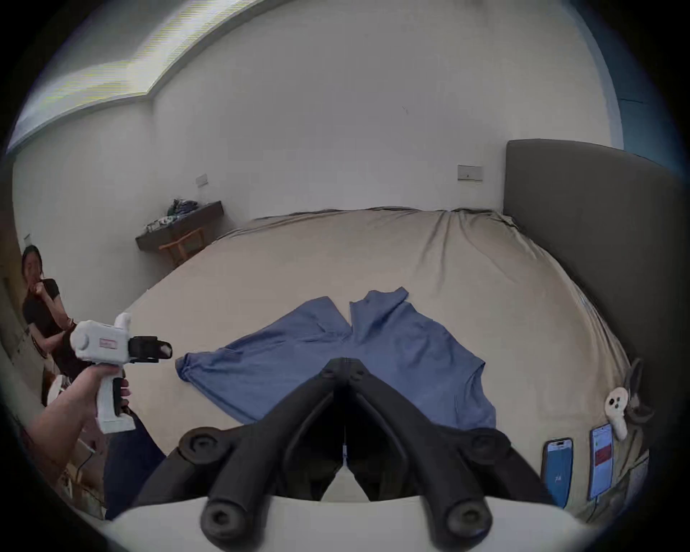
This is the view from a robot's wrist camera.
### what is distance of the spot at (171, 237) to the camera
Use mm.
1168 millimetres

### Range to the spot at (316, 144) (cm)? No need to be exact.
117 centimetres

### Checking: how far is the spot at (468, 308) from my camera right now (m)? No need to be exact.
0.47 metres

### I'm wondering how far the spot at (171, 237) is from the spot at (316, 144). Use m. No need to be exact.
1.26 metres

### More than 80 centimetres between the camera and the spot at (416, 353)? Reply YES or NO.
NO

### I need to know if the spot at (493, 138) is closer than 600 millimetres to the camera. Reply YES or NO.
NO

